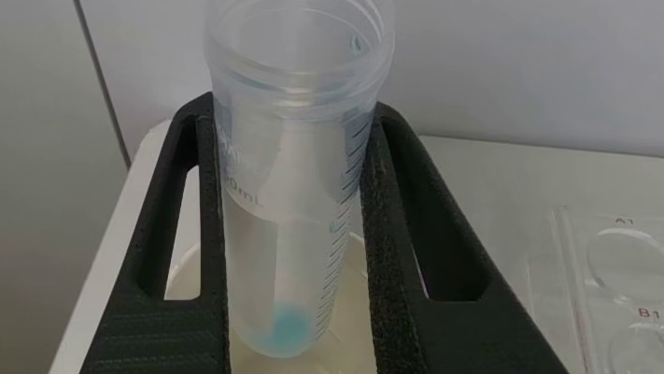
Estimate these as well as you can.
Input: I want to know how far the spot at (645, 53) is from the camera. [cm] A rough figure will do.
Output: 31 centimeters.
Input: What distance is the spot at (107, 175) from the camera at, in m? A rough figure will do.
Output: It's about 0.43 meters away.
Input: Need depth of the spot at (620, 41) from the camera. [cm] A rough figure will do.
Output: Around 31 centimeters.
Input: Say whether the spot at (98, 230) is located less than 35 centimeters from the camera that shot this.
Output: No.
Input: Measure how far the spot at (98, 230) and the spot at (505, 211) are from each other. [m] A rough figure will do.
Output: Somewhere around 0.34 meters.
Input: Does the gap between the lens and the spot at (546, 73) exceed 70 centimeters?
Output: No.
